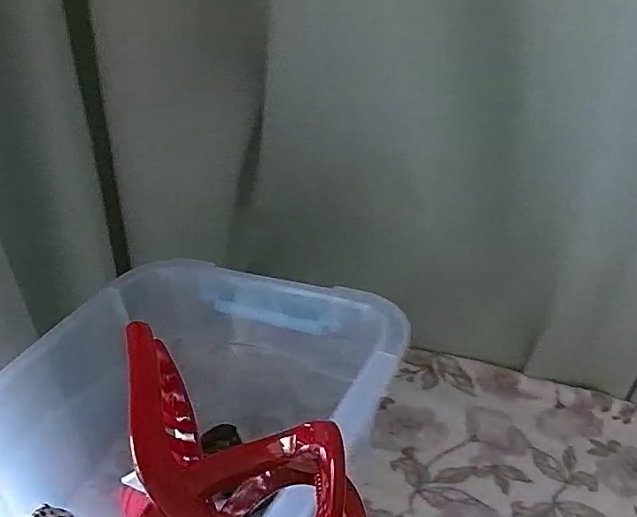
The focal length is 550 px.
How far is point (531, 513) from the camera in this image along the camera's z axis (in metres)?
0.368

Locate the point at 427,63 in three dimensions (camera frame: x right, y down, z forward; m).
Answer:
(0.082, -0.145, 0.374)

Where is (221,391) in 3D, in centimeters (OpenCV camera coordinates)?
(-7.6, 10.4, 40.9)

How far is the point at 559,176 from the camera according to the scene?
14.83 inches

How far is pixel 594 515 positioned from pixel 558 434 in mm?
89

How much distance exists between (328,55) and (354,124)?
5.8 cm

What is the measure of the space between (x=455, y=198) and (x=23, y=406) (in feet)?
1.172

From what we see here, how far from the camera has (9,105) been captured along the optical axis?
0.354 meters

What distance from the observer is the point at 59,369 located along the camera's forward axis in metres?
0.343

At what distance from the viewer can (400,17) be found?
35.9 centimetres

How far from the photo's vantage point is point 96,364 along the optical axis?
0.374 meters

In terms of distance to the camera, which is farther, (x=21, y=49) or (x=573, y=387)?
(x=573, y=387)

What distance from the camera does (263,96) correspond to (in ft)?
1.394

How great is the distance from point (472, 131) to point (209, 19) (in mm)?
213

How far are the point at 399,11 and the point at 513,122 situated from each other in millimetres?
112

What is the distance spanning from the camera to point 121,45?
400 mm

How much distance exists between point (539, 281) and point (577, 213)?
0.073 meters

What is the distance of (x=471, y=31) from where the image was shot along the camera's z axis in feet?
1.159

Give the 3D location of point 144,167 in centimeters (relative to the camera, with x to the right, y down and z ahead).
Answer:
(-14.9, -8.4, 46.0)

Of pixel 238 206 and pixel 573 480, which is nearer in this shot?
pixel 573 480

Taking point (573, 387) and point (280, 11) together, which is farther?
point (573, 387)
